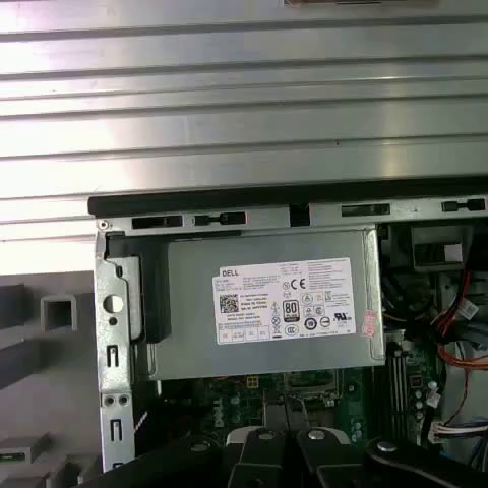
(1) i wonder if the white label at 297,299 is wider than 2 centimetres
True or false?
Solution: true
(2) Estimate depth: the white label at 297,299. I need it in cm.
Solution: 22.3 centimetres
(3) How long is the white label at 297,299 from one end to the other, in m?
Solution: 0.076 metres
